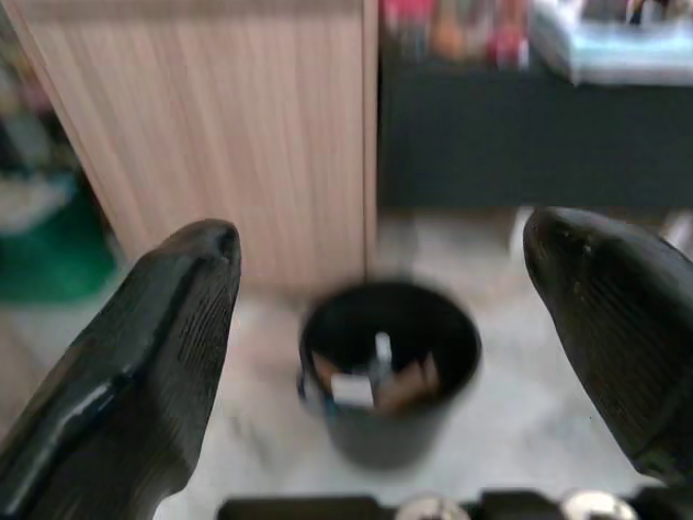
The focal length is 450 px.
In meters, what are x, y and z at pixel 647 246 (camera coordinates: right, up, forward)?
(0.047, 0.002, 0.071)

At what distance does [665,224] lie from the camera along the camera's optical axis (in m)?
1.171

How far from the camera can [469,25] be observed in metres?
0.888

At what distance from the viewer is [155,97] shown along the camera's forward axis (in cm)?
76.1

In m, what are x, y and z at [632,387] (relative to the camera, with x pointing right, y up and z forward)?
(0.044, -0.020, 0.070)

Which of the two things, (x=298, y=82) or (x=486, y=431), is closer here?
(x=298, y=82)

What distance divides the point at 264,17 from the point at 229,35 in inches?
2.52

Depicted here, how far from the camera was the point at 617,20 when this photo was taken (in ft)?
2.691

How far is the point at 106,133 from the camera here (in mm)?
820

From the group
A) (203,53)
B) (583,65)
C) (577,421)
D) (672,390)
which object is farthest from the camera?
(577,421)

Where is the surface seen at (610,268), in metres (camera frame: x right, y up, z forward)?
(0.042, -0.001, 0.072)

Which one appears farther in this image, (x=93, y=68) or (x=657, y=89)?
(x=657, y=89)

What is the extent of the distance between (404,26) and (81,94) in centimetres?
59.1

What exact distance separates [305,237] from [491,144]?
0.439 metres

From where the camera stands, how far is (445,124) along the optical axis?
925mm

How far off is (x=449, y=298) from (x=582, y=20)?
0.578 metres

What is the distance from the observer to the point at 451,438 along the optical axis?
90.1 centimetres

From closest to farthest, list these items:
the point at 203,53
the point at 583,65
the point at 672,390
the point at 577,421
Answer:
the point at 672,390
the point at 203,53
the point at 583,65
the point at 577,421

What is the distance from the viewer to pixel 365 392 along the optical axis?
0.699 metres

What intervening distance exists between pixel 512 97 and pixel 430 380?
0.563 m

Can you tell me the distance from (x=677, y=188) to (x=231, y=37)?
0.953 meters

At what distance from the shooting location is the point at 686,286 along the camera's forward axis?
63mm

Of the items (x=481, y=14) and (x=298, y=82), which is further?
(x=481, y=14)
